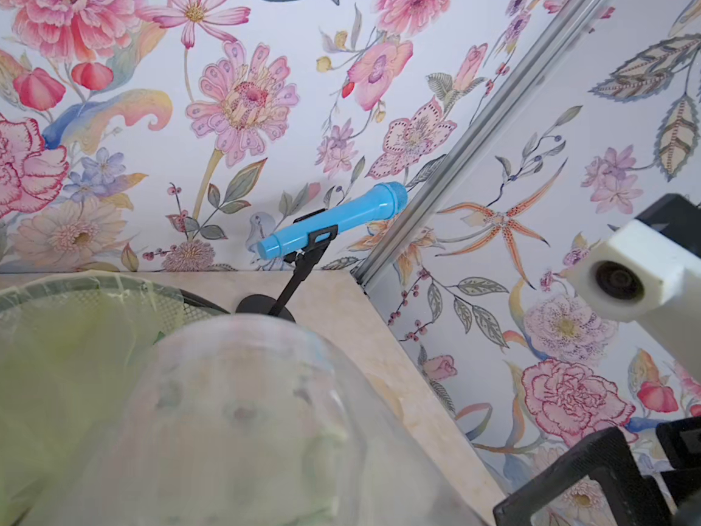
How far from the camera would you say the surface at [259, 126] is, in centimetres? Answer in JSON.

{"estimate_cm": 54.6}

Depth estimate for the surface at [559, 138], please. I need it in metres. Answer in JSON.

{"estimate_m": 0.793}

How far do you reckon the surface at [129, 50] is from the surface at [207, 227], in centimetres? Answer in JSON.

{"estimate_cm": 27.1}

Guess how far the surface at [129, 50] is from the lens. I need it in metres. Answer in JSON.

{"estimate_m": 0.383}

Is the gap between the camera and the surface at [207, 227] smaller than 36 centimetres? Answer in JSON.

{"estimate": false}

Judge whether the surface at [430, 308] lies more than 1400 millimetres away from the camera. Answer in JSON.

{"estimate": false}

